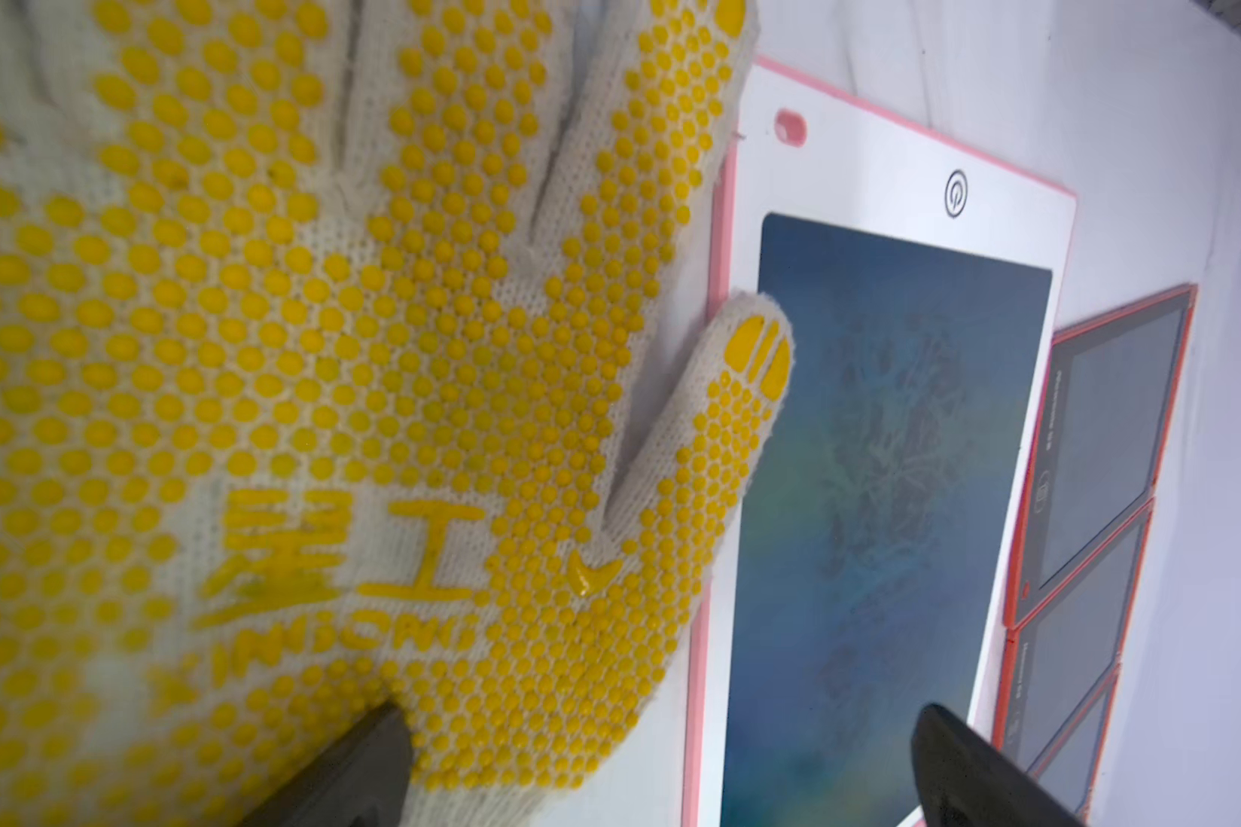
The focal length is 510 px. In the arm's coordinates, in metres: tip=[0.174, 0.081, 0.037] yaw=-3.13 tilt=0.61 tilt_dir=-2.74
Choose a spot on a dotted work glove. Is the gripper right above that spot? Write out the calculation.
Dotted work glove: pixel (307, 392)
Where the gripper would land: (630, 681)
Error right in the picture ≈ -0.048 m
Error up in the picture ≈ 0.062 m
Picture right, in the arm's axes = (cos(yaw), sin(yaw)) = (cos(-3.13), sin(-3.13)) = (-1.000, -0.012)
Picture up, in the arm's axes = (-sin(yaw), cos(yaw)) = (0.012, -1.000)
Move = error right * picture right + error up * picture up = -0.048 * (-1.000, -0.012) + 0.062 * (0.012, -1.000) = (0.049, -0.061) m
Target = tip + move = (0.174, 0.081) + (0.049, -0.061) = (0.223, 0.020) m
Length of the move = sqrt(0.049^2 + (-0.061)^2) = 0.078 m
Lined up (within 0.02 m)? 0.078 >= 0.02, so no
